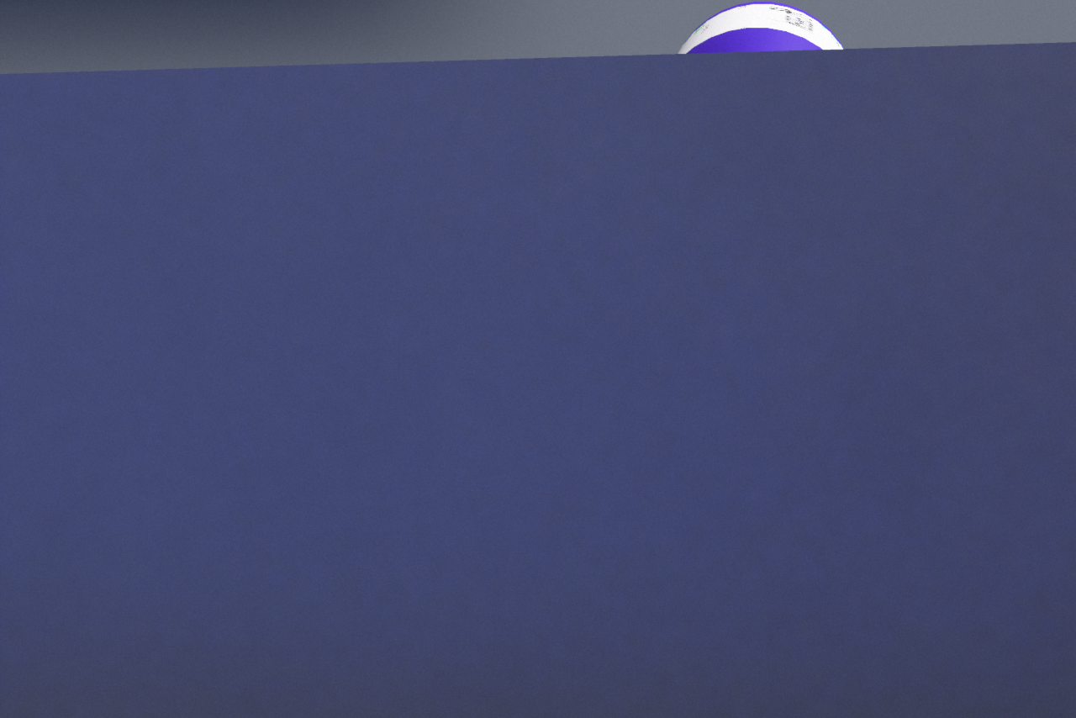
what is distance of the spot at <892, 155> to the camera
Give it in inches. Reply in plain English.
From where the picture was taken, the spot at <892, 155> is about 22.8 inches away.
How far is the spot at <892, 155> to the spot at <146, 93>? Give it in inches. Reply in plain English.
As the crow flies, the spot at <892, 155> to the spot at <146, 93> is 7.0 inches.
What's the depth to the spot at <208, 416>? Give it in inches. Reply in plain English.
The depth of the spot at <208, 416> is 23.7 inches.
